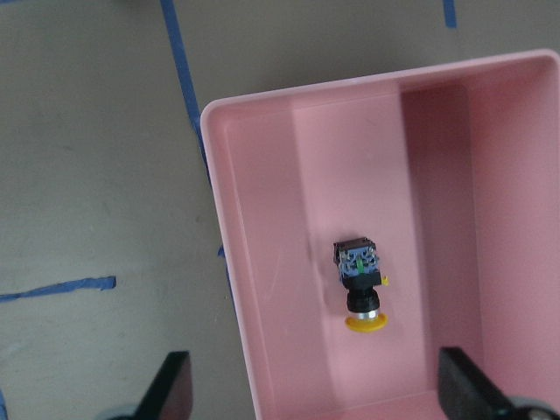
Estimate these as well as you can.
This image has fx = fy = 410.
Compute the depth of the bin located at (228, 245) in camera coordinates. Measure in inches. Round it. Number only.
11
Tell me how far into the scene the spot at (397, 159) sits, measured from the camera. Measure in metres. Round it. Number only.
0.37
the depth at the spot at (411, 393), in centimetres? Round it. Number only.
42
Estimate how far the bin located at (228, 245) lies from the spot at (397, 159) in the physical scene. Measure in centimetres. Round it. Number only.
19
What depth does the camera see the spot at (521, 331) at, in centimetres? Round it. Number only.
36
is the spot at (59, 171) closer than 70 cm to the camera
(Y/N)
Y
